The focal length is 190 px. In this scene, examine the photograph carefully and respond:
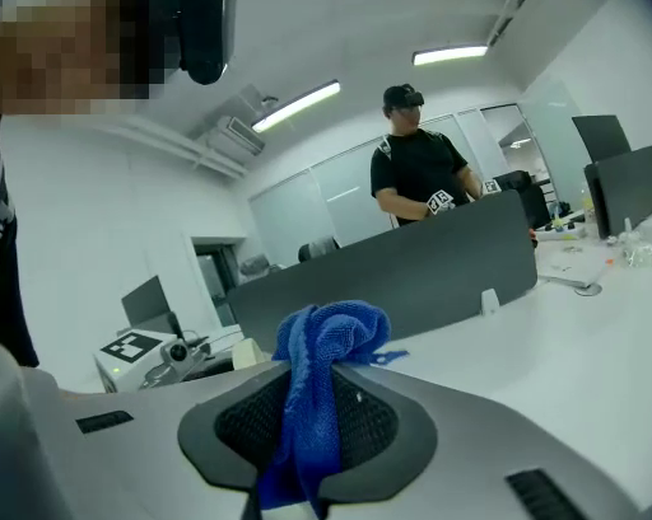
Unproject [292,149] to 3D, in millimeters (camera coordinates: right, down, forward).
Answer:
(-488, -1681, 2665)

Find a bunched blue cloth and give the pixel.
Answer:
(327, 333)

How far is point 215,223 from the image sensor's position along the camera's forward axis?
2401 millimetres

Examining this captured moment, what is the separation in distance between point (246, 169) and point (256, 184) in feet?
1.001

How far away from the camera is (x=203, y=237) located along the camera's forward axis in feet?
6.910

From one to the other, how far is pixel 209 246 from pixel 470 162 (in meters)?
3.846

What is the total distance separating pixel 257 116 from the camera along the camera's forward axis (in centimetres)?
226.0

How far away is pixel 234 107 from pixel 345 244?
2508 mm

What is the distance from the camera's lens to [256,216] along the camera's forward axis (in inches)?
115.40

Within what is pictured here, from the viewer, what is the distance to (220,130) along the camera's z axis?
78.50 inches

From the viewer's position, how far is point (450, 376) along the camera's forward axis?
264 mm

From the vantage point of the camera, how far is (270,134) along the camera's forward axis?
268.9 centimetres

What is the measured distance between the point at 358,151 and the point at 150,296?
2.778m

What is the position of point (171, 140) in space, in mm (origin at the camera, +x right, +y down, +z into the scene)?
(-1738, -1404, 1617)

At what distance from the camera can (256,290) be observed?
48.4cm

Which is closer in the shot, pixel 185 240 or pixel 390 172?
pixel 390 172

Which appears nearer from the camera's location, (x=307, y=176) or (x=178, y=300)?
(x=178, y=300)

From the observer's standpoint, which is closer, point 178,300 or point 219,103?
point 178,300
